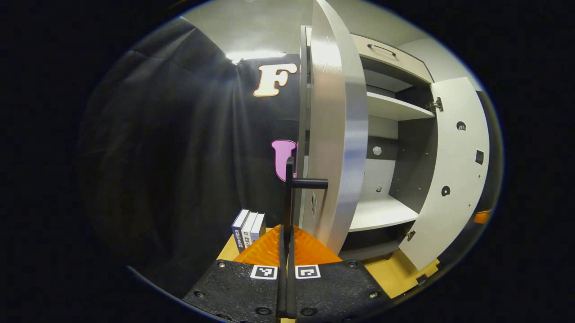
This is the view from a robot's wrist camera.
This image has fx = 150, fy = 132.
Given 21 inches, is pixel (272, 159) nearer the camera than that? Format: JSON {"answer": true}
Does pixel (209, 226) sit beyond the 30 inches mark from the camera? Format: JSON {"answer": false}
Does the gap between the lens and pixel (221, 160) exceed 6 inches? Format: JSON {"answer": true}
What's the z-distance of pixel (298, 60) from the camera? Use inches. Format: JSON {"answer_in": 13.4}
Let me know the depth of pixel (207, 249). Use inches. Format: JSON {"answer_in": 15.1}
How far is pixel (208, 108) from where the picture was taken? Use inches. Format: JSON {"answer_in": 13.8}
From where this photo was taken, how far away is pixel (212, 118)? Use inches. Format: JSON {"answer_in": 14.0}
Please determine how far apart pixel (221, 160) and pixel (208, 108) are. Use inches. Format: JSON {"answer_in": 7.2}
